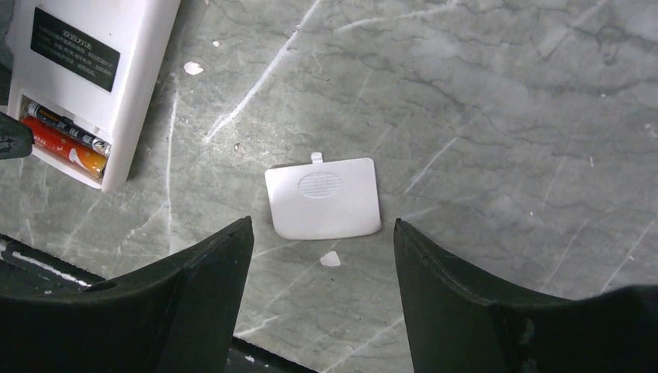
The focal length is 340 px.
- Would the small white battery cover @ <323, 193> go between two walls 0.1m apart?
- Yes
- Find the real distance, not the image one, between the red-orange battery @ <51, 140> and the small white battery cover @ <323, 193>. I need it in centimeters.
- 12.8cm
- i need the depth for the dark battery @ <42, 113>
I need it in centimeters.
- 14.9cm
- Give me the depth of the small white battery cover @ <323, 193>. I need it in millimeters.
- 153mm
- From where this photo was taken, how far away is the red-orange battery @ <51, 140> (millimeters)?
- 154mm
